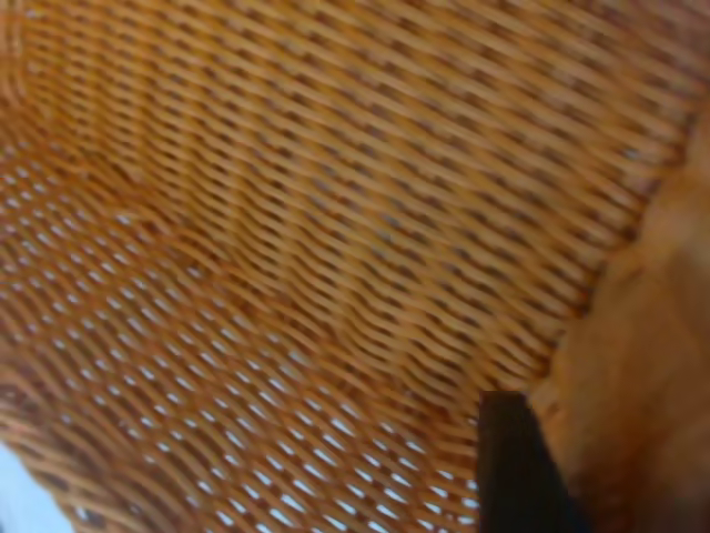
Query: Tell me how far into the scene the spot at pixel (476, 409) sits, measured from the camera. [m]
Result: Approximately 0.114 meters
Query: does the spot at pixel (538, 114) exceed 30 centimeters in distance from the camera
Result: No
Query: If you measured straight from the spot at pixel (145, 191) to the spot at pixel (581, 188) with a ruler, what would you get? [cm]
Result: Approximately 15.3 centimeters
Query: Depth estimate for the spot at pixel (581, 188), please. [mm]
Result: Approximately 163 millimeters
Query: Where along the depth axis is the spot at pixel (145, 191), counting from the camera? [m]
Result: Approximately 0.245 meters
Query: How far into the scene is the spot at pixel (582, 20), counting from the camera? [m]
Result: Approximately 0.154 meters
